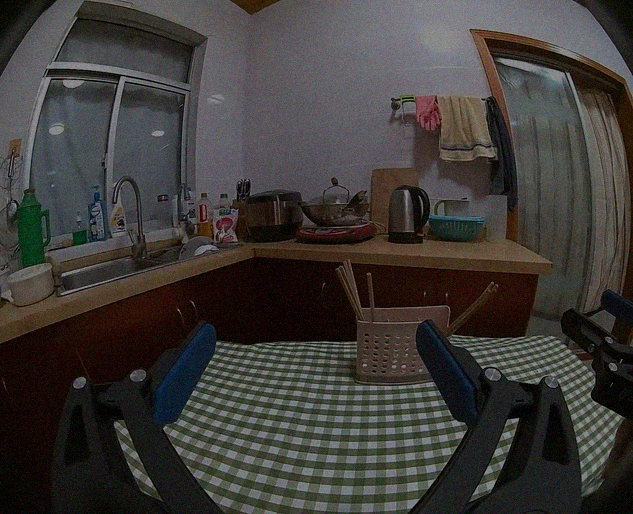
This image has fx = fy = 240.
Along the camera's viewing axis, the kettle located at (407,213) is 905 millimeters out.
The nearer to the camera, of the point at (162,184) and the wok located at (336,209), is the wok located at (336,209).
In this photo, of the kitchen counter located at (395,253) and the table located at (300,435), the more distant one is the kitchen counter.
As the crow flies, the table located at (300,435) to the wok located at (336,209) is 848 millimeters.
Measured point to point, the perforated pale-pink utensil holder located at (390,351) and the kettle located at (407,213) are 643 millimeters apart.
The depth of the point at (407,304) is 763 millimeters.
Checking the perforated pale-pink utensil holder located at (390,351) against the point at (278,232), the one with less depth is the perforated pale-pink utensil holder located at (390,351).
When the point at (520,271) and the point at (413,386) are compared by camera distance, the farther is the point at (520,271).
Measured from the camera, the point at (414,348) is 396 millimeters away.
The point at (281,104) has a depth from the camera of 1449 millimeters.
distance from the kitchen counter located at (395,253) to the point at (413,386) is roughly 445 millimeters
